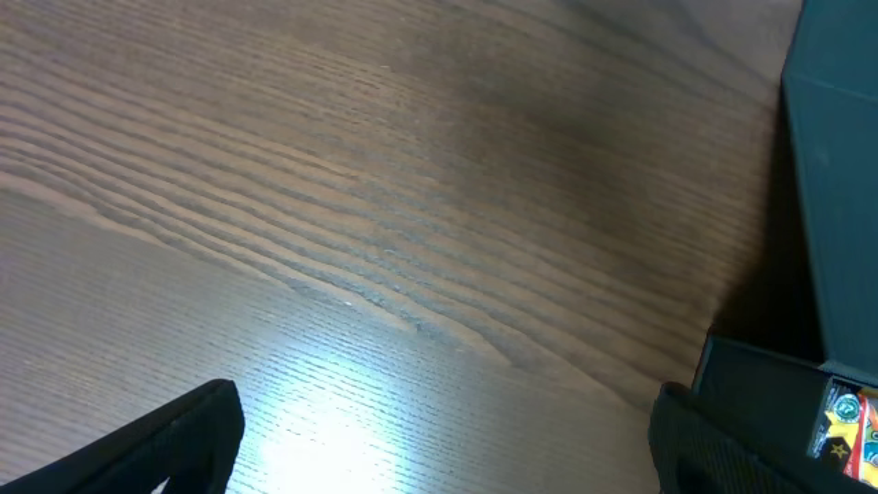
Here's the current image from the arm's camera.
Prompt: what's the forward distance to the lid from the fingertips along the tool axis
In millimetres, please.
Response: roughly 220 millimeters

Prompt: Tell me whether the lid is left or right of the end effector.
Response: right

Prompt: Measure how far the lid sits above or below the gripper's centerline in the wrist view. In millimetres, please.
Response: up by 49 millimeters

